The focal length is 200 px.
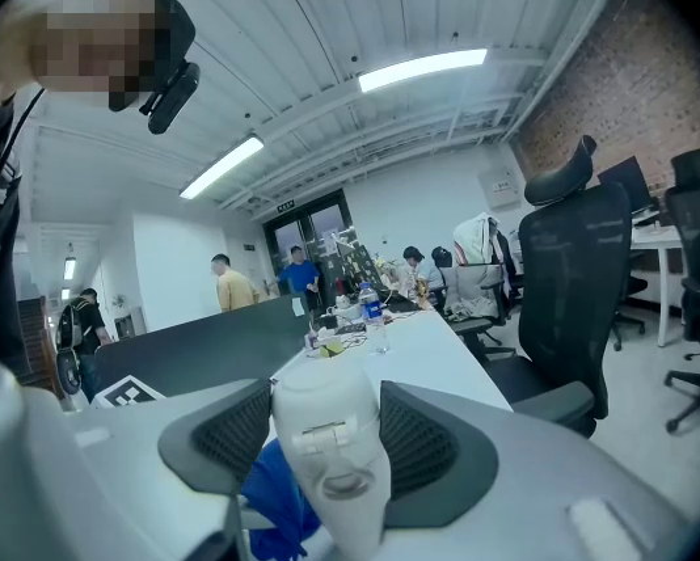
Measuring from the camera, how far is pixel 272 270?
406.5 cm

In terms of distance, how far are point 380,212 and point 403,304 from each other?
2603mm

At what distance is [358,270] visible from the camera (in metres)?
1.180

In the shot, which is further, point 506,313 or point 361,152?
point 361,152

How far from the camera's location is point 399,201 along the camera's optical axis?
10.559 feet

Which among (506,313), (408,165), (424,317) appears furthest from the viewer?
(408,165)

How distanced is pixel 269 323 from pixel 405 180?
3358mm

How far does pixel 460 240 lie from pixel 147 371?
2.028m

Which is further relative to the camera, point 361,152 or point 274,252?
point 274,252

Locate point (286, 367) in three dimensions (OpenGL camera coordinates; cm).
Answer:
(-21.7, -30.6, -63.4)

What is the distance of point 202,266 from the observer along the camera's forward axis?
91.51 inches

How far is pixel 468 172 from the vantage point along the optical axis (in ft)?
9.423

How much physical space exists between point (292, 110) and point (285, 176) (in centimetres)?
105.8

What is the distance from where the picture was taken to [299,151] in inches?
94.87

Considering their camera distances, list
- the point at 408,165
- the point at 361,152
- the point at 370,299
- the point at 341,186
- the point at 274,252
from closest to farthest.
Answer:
1. the point at 370,299
2. the point at 361,152
3. the point at 408,165
4. the point at 341,186
5. the point at 274,252

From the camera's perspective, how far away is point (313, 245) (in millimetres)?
3805

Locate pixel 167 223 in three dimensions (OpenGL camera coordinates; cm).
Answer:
(-227.9, 75.4, -186.2)

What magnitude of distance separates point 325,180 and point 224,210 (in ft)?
5.936

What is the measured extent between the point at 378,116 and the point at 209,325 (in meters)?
2.864

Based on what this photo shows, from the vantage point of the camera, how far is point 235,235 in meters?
3.128

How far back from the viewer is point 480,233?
4.827 ft

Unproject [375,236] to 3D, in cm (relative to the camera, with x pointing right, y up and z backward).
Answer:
(44.2, 74.9, -337.6)
